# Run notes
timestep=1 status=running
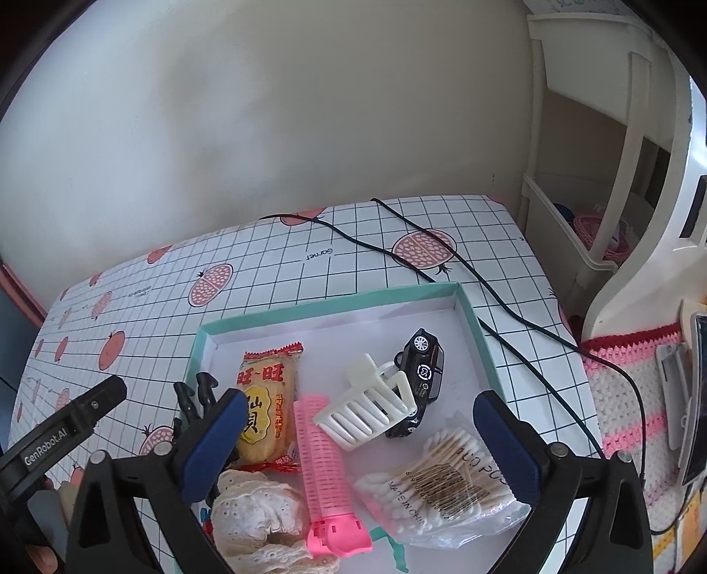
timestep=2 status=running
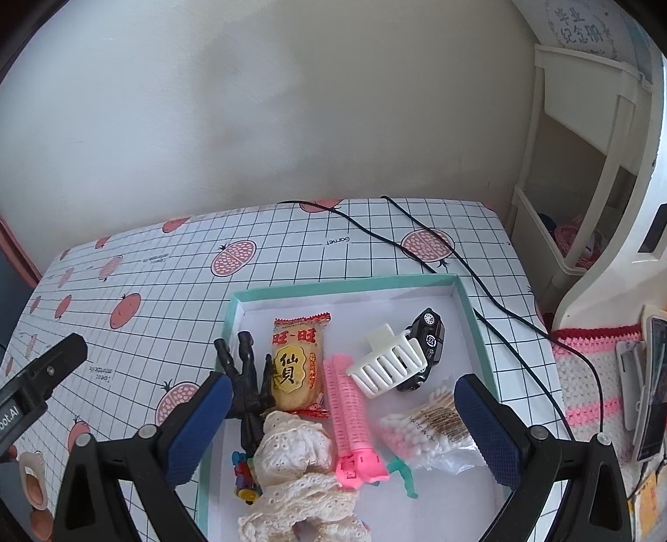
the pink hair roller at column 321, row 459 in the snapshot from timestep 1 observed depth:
13.8 centimeters
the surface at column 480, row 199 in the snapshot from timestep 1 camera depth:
32.0 centimeters
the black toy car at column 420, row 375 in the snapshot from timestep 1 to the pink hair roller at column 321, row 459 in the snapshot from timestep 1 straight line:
7.8 centimeters
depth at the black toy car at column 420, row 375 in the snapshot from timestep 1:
16.1 centimeters
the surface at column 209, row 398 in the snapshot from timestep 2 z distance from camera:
8.3 centimeters
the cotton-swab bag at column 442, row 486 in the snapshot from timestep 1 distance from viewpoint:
10.6 centimeters
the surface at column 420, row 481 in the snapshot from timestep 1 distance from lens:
10.8 centimeters
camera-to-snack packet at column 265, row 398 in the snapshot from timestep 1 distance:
17.0 centimeters
